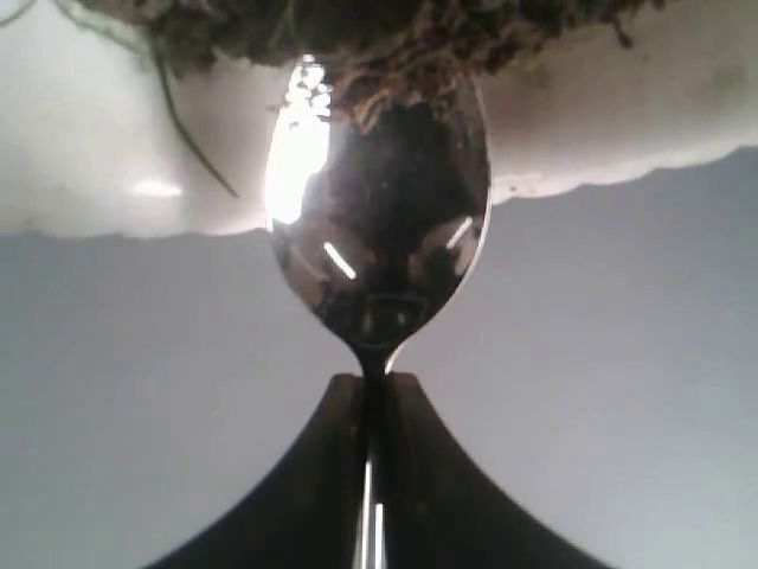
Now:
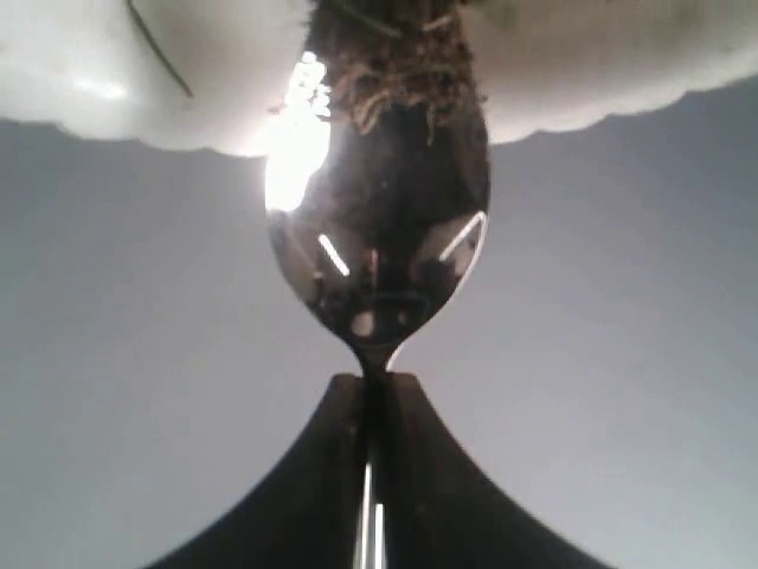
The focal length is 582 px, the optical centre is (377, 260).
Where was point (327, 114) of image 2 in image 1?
moved
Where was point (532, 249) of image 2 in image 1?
[592, 241]
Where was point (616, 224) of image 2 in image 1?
[681, 208]
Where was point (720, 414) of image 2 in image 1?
out of view
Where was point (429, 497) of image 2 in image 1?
on the gripper
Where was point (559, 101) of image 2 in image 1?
[601, 157]
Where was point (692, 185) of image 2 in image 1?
out of view
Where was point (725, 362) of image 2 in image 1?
out of view
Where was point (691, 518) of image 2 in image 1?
out of view
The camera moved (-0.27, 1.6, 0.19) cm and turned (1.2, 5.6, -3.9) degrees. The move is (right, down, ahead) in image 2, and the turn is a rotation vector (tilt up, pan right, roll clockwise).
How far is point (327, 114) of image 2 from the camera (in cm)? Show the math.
In image 1: it moved, so can't triangulate
Depth by eye ≈ 10.4 cm
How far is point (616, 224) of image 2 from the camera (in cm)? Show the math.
In image 1: (681, 208)
Lens distortion: small
Corrected for the turn = (681, 208) rotated by (-1.2, -5.6, 3.9) degrees = (614, 240)
Parallax in y = 240 - 224 = 16 px
Pixels from centre = 240 - 260 = -20 px
Depth = (focal length · move down - pixels from centre · move ahead) / parallax = (582 · 1.6 - (-20) · 0.19) / 16 = (931.2 - (-3.8)) / 16 = 935 / 16 = 58.4 cm
